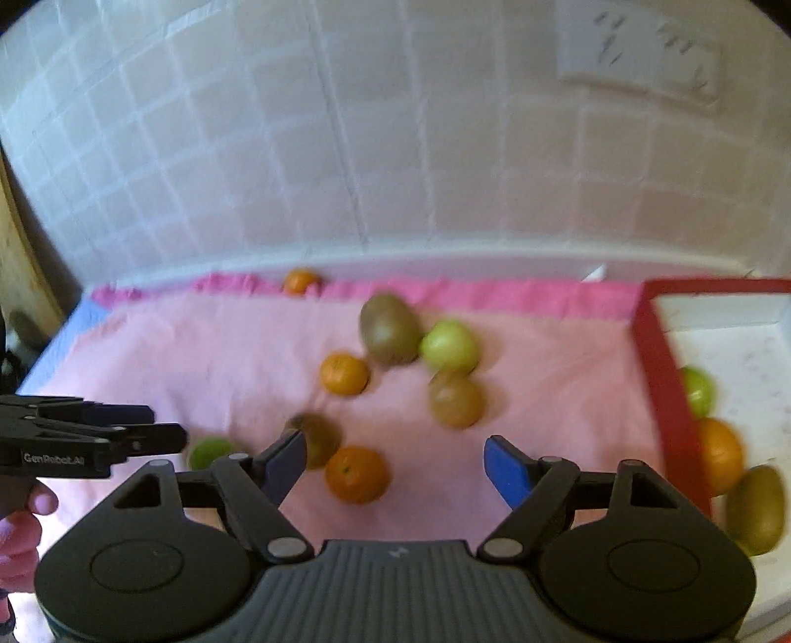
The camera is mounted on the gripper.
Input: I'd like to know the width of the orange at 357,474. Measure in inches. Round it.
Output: 2 inches
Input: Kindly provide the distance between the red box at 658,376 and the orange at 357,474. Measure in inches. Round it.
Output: 9 inches
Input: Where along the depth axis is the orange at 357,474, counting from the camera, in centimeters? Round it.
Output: 24 centimeters
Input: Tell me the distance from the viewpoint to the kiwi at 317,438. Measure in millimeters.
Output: 260 millimeters
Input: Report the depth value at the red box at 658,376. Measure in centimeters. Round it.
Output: 23 centimeters
